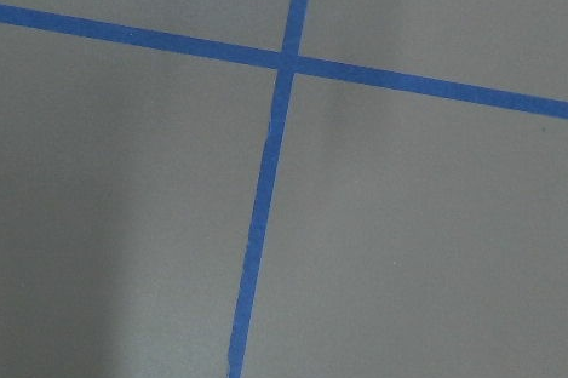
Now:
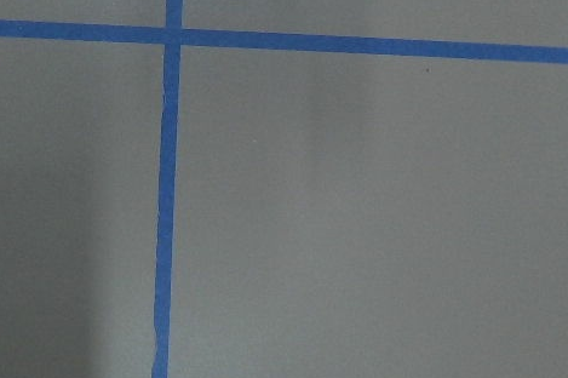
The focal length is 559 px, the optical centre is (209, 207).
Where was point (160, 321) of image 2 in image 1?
[234, 353]
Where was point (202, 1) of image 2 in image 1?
[322, 29]
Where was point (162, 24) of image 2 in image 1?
[278, 48]
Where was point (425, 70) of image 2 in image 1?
[540, 129]
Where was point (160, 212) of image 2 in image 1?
[249, 242]
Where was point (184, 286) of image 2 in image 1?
[264, 321]
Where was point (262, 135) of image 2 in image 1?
[364, 175]
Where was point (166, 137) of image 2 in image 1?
[266, 166]
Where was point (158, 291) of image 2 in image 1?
[236, 322]
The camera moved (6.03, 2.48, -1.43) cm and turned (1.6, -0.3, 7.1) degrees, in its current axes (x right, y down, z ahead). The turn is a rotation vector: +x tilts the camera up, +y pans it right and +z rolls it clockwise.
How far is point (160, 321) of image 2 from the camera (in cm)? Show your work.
Match in image 1: (234, 353)
Lens distortion: small
Without the rotation = (234, 353) rotated by (-1.6, 0.3, -7.1) degrees = (256, 365)
Parallax in x = 256 - 160 = 96 px
Pixels from centre = 256 - 209 = 47 px
Depth = (focal length × move right - pixels from centre × move ahead) / parallax = (559 × 6.03 - 47 × (-1.43)) / 96 = (3370.77 - (-67.21)) / 96 = 3437.98 / 96 = 35.8 cm
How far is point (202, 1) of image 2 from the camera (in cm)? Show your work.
Match in image 1: (322, 29)
Lens distortion: small
Without the rotation = (322, 29) rotated by (-1.6, 0.3, -7.1) degrees = (302, 33)
Parallax in x = 302 - 202 = 100 px
Pixels from centre = 302 - 209 = 93 px
Depth = (focal length × move right - pixels from centre × move ahead) / parallax = (559 × 6.03 - 93 × (-1.43)) / 100 = (3370.77 - (-132.99)) / 100 = 3503.76 / 100 = 35.0 cm
